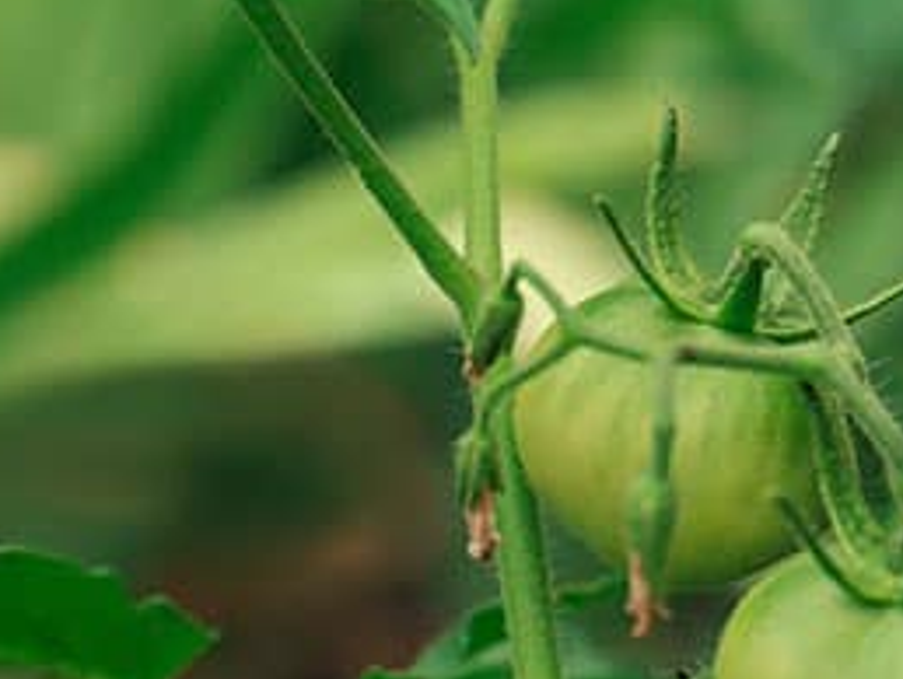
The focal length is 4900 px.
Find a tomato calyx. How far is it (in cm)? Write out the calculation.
Pixel: (750, 267)
Edge pixels: (596, 208), (887, 306)
Size in the image = √((887 - 596)² + (306 - 208)²) = 307 px
Physical size ≈ 2.5 cm
Depth = focal length · physical size / size in the image = 4900 · 2.5 / 307 = 39.9 cm
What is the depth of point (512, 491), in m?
0.411
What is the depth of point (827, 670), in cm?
38.4
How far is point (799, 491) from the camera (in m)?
0.404
